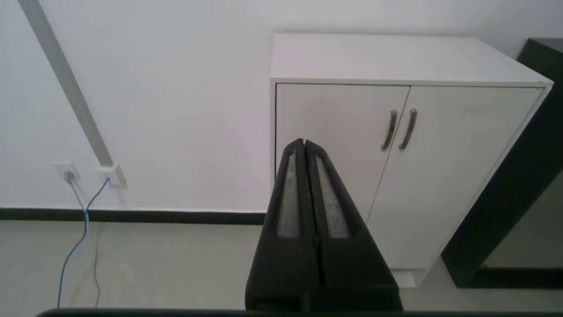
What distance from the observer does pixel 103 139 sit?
962mm

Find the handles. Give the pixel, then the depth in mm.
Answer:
[391, 129], 585 mm

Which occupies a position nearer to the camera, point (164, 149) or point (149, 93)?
point (149, 93)

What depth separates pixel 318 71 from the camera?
52.9 cm

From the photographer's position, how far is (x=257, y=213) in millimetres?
1200

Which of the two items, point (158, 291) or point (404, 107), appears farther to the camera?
point (158, 291)

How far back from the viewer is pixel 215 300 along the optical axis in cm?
102.3

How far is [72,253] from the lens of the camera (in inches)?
45.14

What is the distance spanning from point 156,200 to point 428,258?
101.0 cm

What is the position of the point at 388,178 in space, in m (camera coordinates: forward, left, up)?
(0.685, -0.255, -0.037)

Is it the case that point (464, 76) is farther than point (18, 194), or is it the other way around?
point (18, 194)

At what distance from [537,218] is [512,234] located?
3.21 inches

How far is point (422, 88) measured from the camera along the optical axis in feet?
1.748

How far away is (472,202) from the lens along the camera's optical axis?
72.6cm

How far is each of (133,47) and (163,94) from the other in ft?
0.479

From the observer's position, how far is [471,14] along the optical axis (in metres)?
0.722

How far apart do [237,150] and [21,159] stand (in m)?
0.785

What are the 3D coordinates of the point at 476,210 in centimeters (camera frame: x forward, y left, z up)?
(92.0, -62.6, -15.1)

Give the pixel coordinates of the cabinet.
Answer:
(334, 132)
